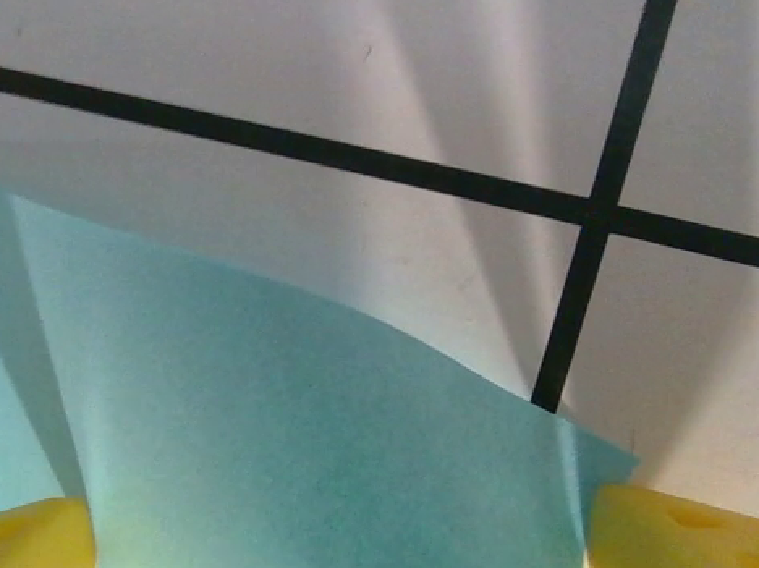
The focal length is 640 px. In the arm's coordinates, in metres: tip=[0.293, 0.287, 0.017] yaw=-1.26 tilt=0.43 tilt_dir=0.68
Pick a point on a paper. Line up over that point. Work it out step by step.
Paper: pixel (319, 495)
Where the gripper would land: (337, 521)
Offset right in the image ≈ -0.002 m
Offset up in the image ≈ 0.004 m
Image right, in the arm's axes = (cos(yaw), sin(yaw)) = (cos(-1.26), sin(-1.26)) = (0.306, -0.952)
Image up, in the arm's axes = (-sin(yaw), cos(yaw)) = (0.952, 0.306)
Move = offset right * image right + offset up * image up = -0.002 * (0.306, -0.952) + 0.004 * (0.952, 0.306) = (0.003, 0.003) m
Target = tip + move = (0.293, 0.287) + (0.003, 0.003) = (0.296, 0.290) m
Distance to move = sqrt(0.003^2 + 0.003^2) = 0.004 m
Lined up already (within 0.02 m)? 0.004 < 0.02, so yes
